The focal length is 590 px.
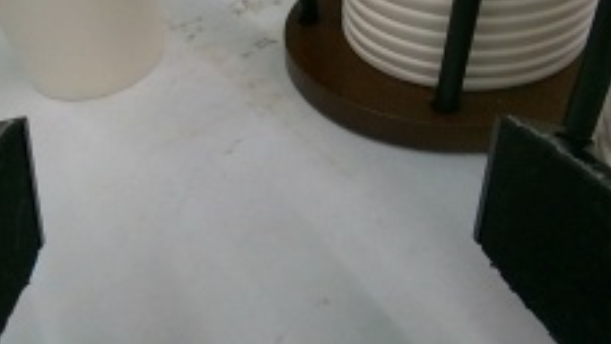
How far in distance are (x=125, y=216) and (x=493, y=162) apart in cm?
10.1

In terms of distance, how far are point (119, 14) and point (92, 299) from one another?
99 millimetres

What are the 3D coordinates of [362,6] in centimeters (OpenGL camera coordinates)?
(1.6, 5.0, -18.2)

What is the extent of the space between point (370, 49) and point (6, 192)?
4.95 inches

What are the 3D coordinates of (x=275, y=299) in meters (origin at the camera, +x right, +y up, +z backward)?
(-0.007, -0.031, -0.141)

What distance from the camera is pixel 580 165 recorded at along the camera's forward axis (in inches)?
3.48

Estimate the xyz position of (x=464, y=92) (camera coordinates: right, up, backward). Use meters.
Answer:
(0.045, 0.023, -0.179)

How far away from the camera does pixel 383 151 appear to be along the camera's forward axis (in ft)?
0.579

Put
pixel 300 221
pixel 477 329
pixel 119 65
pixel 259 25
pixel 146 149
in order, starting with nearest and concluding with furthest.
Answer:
pixel 477 329 < pixel 300 221 < pixel 146 149 < pixel 119 65 < pixel 259 25

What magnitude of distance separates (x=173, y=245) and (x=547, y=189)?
0.094 meters

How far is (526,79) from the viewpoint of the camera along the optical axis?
0.179 metres

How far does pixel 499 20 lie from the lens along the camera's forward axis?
0.164m

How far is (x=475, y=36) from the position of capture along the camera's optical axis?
16.7 cm

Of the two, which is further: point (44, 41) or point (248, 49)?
point (248, 49)

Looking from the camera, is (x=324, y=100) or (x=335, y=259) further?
(x=324, y=100)

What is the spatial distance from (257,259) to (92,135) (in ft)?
0.256

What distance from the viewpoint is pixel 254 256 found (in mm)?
150

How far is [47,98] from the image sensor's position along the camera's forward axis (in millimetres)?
205

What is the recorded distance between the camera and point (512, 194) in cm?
10.2

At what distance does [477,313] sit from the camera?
0.451 ft

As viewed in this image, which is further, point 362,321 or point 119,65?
point 119,65

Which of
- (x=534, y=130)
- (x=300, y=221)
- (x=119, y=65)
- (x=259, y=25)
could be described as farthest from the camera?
(x=259, y=25)

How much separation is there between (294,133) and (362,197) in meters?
0.034
